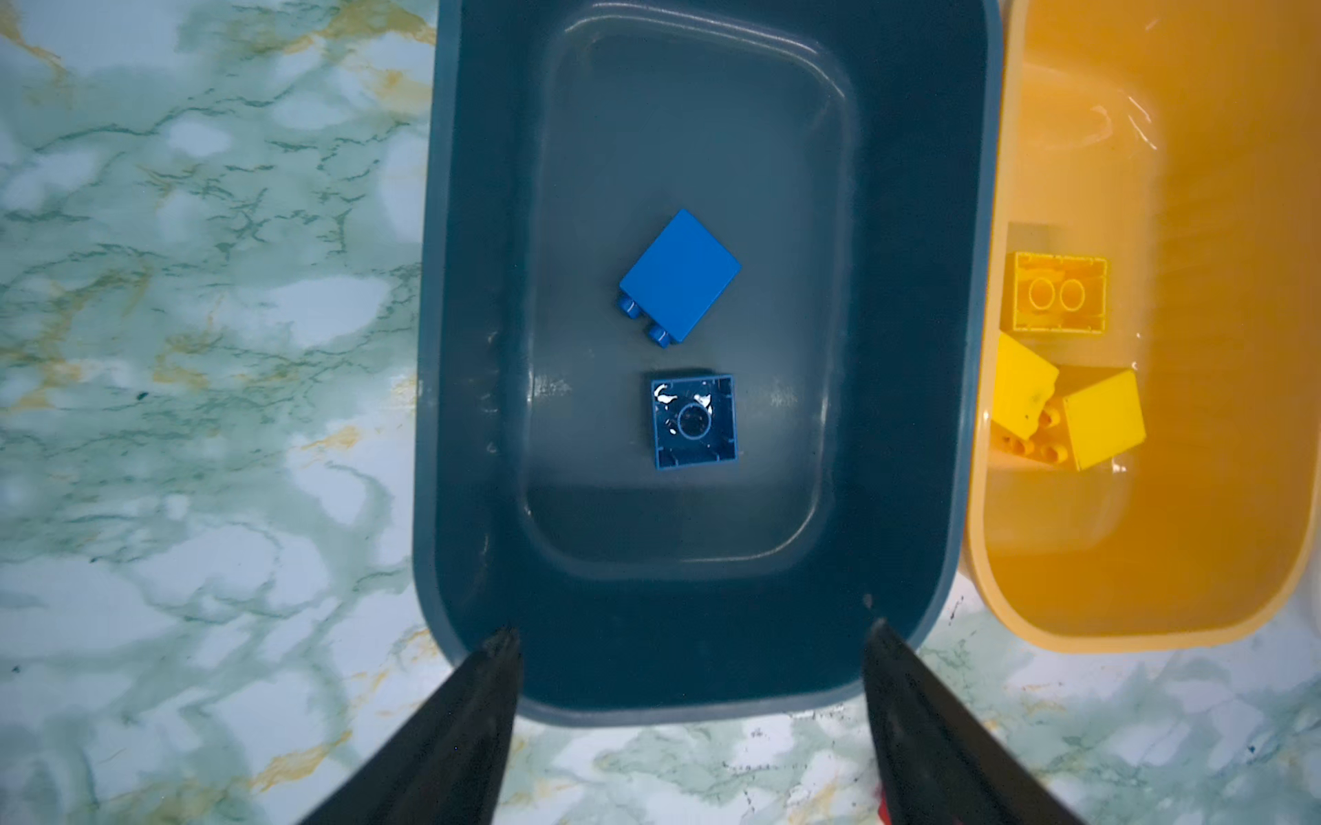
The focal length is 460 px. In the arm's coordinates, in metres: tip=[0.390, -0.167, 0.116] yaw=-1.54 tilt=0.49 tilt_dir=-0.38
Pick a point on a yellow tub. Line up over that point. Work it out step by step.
Yellow tub: pixel (1163, 127)
Going straight down, the gripper lands at: (631, 510)
Gap right in the image: about 0.263 m
Gap up in the image: about 0.167 m
Image right, in the arm's axes = (cos(yaw), sin(yaw)) = (cos(-1.54), sin(-1.54)) = (0.031, -1.000)
Image up, in the arm's axes = (-sin(yaw), cos(yaw)) = (1.000, 0.031)
Move = gap right * image right + gap up * image up = 0.263 * (0.031, -1.000) + 0.167 * (1.000, 0.031) = (0.175, -0.258) m
Goal = tip + move = (0.390, -0.167) + (0.175, -0.258) = (0.565, -0.425) m
Distance to move = sqrt(0.175^2 + (-0.258)^2) = 0.312 m
Lined up already (within 0.02 m)? 0.312 >= 0.02, so no
